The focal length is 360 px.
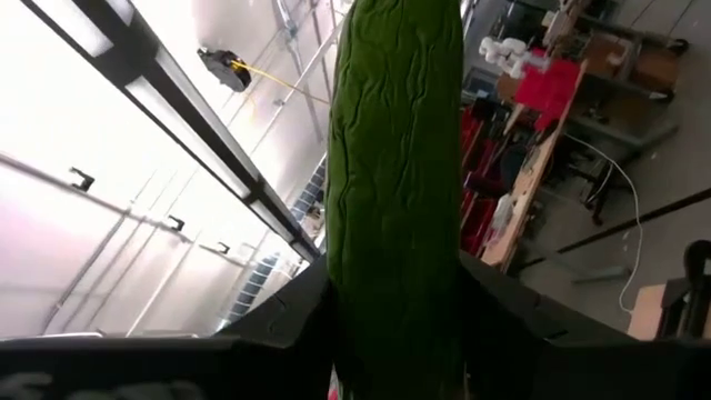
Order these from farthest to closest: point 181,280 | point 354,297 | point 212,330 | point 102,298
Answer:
point 212,330 > point 181,280 > point 102,298 > point 354,297

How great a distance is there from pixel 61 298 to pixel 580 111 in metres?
4.270

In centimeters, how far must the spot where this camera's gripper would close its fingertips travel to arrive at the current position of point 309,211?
469.1

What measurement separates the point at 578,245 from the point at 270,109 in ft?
10.161

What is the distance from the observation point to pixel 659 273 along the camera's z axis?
208.4 cm

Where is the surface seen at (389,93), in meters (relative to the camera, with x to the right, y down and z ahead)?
(0.007, -0.024, 0.079)

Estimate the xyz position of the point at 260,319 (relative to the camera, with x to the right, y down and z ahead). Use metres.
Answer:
(-0.017, 0.021, 0.063)

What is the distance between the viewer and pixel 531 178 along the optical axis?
105.52 inches

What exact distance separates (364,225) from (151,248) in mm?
3199

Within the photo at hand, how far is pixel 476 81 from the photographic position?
5.289m

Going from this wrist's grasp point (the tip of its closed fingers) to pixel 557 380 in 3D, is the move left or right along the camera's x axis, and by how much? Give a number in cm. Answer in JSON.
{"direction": "right", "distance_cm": 2.0}

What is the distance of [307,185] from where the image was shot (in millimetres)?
4624

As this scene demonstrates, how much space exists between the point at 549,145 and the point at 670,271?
109.1 cm

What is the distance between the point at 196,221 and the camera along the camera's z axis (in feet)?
10.270

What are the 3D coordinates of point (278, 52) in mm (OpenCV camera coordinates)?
(-696, -1321, 3162)

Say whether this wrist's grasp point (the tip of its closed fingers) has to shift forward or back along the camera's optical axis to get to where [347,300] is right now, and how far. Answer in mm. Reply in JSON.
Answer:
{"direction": "back", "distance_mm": 29}

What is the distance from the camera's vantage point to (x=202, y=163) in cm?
167.2

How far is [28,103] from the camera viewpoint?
64.50 inches

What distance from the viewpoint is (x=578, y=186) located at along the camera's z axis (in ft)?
11.195

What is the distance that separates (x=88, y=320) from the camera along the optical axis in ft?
8.356

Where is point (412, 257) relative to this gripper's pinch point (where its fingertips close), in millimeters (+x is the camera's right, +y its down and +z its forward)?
(2, -6, -30)

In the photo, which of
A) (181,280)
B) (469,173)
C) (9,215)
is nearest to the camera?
(9,215)

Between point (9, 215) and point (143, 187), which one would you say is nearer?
point (9, 215)

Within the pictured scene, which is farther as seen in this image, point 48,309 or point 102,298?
point 102,298

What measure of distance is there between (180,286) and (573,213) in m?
3.906

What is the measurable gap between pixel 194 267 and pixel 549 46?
3.810 meters

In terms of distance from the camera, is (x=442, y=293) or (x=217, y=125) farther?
(x=217, y=125)
